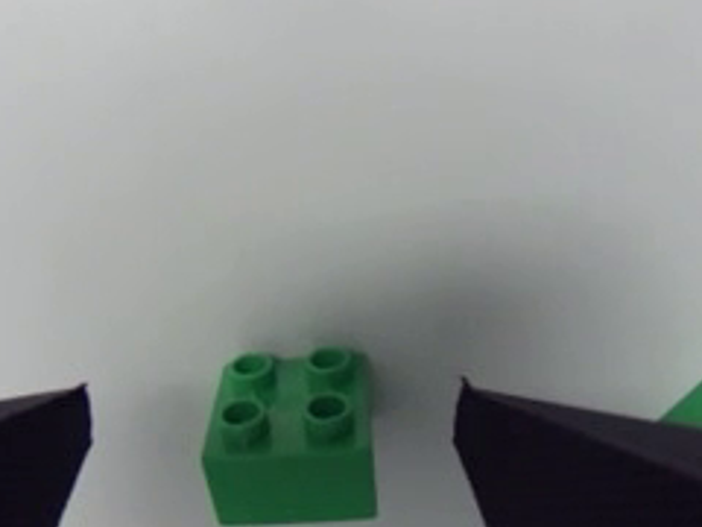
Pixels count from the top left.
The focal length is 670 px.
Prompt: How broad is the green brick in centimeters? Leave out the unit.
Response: 3.1

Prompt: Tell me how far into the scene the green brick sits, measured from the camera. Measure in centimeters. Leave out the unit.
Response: 12.0

